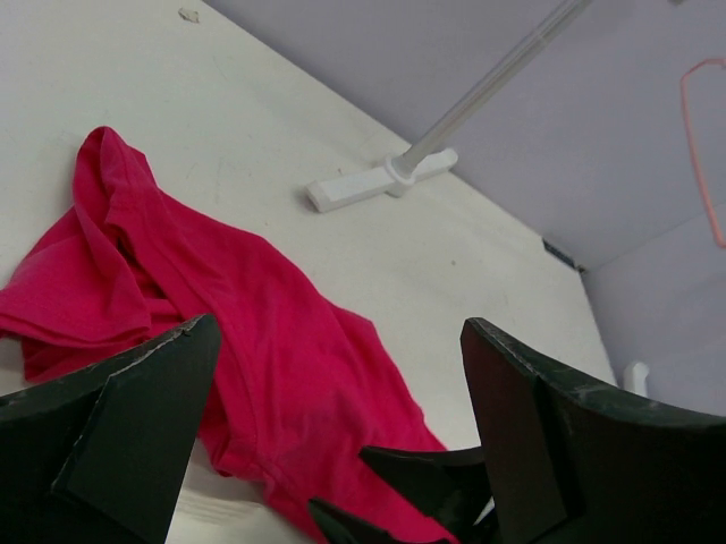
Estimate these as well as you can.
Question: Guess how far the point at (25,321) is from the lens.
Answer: Around 25.4 centimeters

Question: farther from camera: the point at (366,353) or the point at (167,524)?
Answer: The point at (366,353)

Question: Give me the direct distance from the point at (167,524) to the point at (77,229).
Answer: Around 26.8 centimeters

